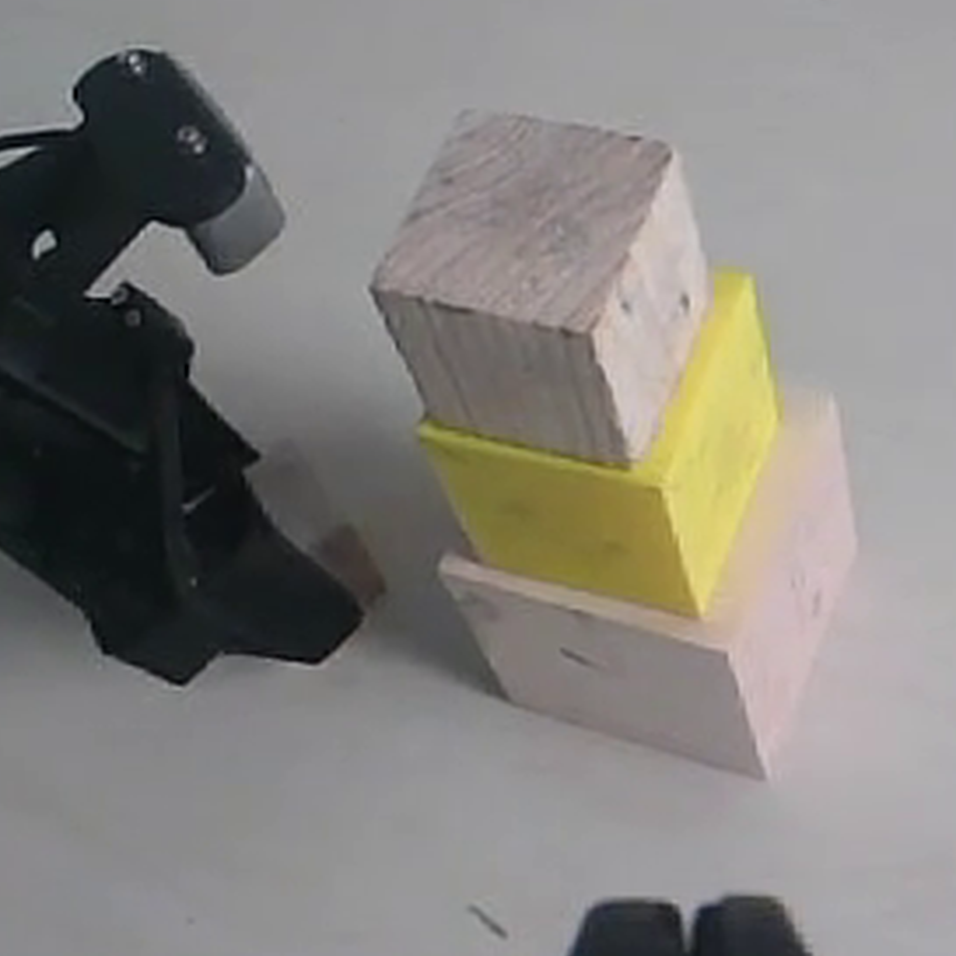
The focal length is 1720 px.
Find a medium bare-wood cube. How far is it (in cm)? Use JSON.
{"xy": [544, 281], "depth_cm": 33.2}
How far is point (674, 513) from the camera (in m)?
0.376
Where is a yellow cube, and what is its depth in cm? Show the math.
Location: (614, 530)
Endpoints: (484, 559), (780, 407)
Apparent size = sqrt((780 - 484)**2 + (559 - 407)**2) = 333 px
Physical size ~ 8.2 cm
Distance = focal length * physical size / apparent size = 1720 * 8.2 / 333 = 42.4 cm
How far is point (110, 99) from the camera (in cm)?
40.2
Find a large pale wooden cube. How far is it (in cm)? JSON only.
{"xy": [709, 688], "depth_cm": 43.5}
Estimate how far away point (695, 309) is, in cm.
37.5
